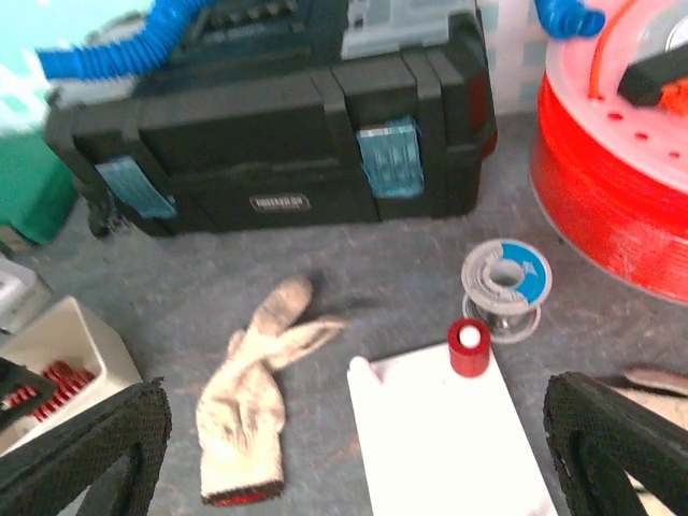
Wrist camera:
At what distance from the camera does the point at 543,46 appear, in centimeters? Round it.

46 centimeters

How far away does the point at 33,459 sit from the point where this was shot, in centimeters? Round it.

6 centimeters

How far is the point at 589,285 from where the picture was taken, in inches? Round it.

14 inches

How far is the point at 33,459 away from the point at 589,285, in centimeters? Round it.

39 centimeters

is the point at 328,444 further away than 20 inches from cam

no

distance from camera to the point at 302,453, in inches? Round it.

13 inches

